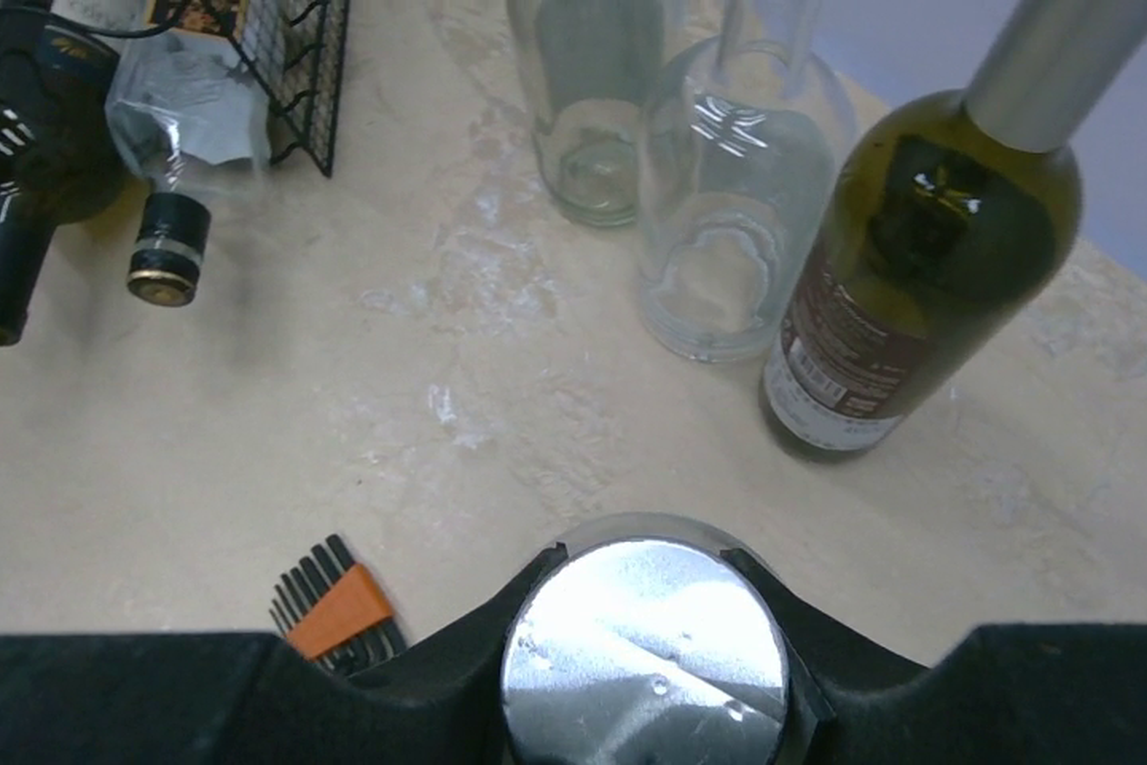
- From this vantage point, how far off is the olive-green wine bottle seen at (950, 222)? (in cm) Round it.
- 19 cm
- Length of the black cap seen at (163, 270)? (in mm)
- 57 mm
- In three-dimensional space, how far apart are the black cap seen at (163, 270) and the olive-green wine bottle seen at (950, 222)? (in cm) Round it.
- 35 cm
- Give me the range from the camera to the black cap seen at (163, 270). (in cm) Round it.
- 33 cm
